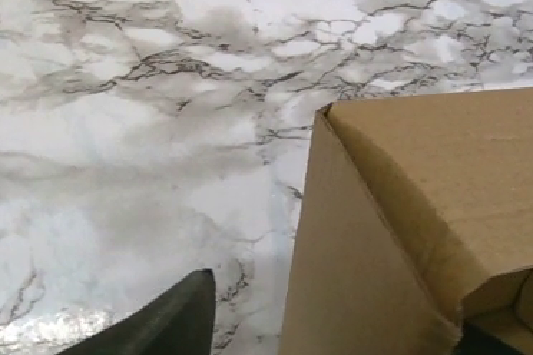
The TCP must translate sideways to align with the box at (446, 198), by three centimetres to the right.
